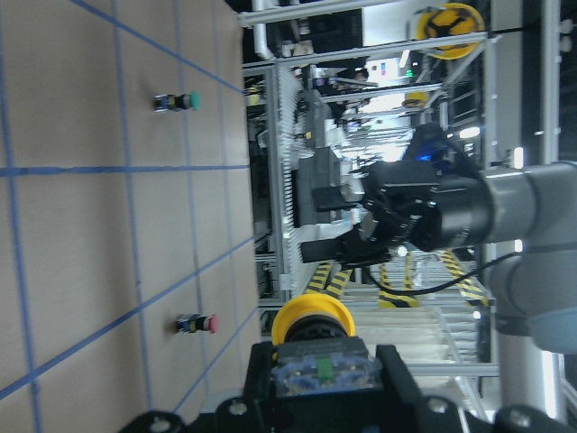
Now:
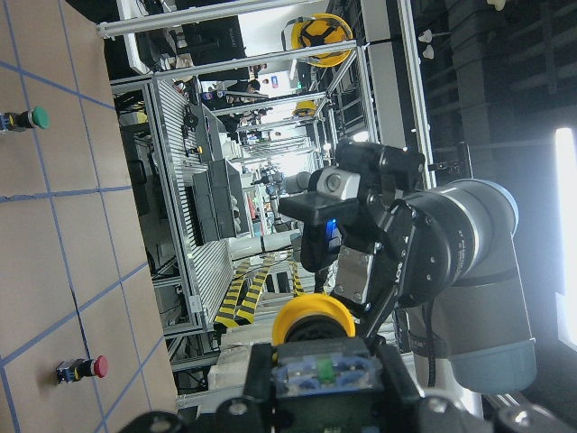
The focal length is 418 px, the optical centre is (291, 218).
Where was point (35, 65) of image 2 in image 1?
[189, 52]
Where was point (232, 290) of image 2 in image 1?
[318, 274]
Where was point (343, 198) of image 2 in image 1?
moved
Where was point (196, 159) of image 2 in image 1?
[304, 144]
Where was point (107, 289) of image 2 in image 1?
[221, 257]
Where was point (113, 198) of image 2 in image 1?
[234, 175]
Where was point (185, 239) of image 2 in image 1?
[283, 220]
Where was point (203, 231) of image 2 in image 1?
[300, 214]
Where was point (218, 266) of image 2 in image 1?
hidden
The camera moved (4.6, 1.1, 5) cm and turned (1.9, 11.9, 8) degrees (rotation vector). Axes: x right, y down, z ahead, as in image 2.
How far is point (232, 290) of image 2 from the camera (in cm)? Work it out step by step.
In image 1: (318, 274)
Lens distortion: small
Without the rotation = (318, 274) rotated by (-1.9, -11.9, -8) degrees = (240, 290)
Parallax in x = 240 − 232 = 8 px, too small to triangulate
Depth ≈ 277.6 cm
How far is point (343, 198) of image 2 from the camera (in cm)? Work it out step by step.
In image 1: it moved, so can't triangulate
Depth ≈ 20.8 cm
